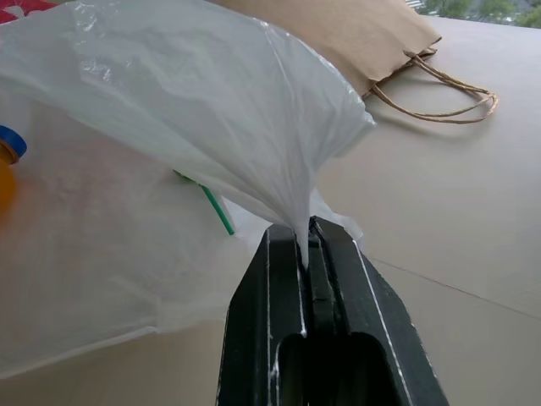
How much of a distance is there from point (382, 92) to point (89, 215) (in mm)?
292

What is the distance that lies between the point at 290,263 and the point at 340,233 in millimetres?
17

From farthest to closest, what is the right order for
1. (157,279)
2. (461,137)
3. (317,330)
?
1. (461,137)
2. (157,279)
3. (317,330)

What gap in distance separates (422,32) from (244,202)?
39.2cm

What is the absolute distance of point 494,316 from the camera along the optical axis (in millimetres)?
184

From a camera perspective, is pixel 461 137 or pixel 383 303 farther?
pixel 461 137

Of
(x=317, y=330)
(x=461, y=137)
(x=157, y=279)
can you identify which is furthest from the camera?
(x=461, y=137)

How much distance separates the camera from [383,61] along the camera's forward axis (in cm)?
34.4

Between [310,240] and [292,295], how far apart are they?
18 millimetres

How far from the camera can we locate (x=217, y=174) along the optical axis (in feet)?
0.324

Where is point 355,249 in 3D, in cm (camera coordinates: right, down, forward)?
(1.9, 1.0, 7.3)

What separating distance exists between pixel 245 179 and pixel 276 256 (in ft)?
0.098

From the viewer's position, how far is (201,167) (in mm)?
101

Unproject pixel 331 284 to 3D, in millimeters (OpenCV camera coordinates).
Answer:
(12, 16, 65)

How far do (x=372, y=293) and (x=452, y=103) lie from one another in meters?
0.339

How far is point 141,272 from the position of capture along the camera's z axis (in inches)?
6.68

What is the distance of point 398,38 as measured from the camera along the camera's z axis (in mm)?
368

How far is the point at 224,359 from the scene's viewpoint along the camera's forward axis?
0.056 meters

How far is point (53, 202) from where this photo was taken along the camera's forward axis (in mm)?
210

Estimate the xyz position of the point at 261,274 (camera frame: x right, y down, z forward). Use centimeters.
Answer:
(-0.2, 1.5, 6.8)

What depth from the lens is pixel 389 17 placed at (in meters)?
0.382

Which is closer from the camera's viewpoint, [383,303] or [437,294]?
[383,303]

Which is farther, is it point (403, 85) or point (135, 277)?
point (403, 85)
